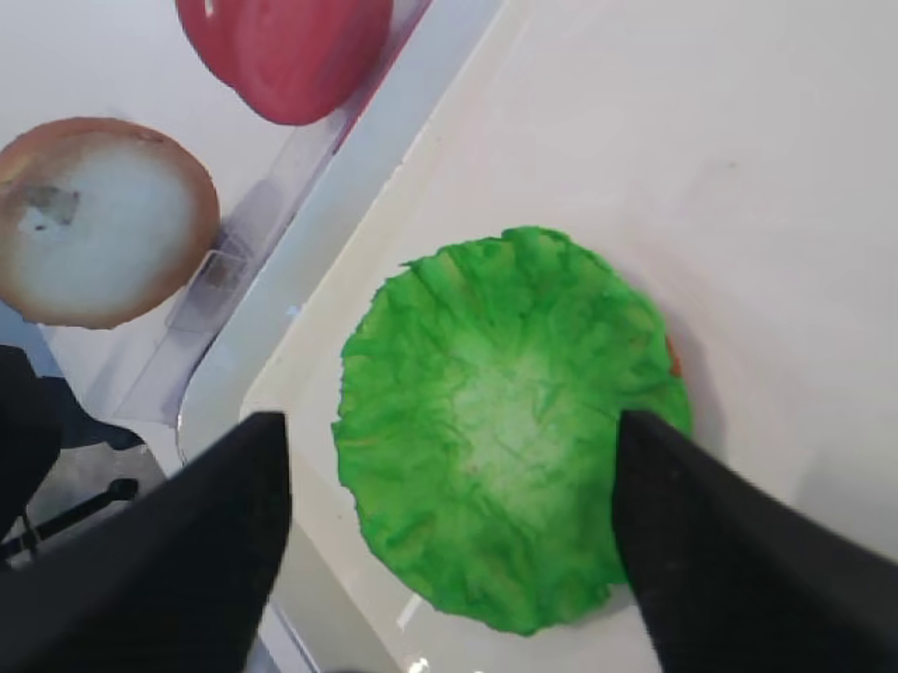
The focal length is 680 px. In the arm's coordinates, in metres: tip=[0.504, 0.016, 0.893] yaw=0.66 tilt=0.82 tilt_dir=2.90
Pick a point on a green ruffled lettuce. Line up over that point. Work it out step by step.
Green ruffled lettuce: at (497, 358)
Going straight down, the gripper lands at: (642, 464)
Gap right in the picture: about -0.039 m
Gap up in the picture: about 0.033 m
Picture right, in the arm's axes = (cos(yaw), sin(yaw)) = (cos(0.66), sin(0.66)) = (0.790, 0.613)
Picture up, in the arm's axes = (-sin(yaw), cos(yaw)) = (-0.613, 0.790)
Move = gap right * picture right + gap up * picture up = -0.039 * (0.790, 0.613) + 0.033 * (-0.613, 0.790) = (-0.051, 0.002) m
Goal = tip + move = (0.504, 0.016) + (-0.051, 0.002) = (0.453, 0.018) m
Distance to move = sqrt((-0.051)^2 + 0.002^2) = 0.051 m
Already lined up (within 0.02 m)? 0.051 >= 0.02, so no
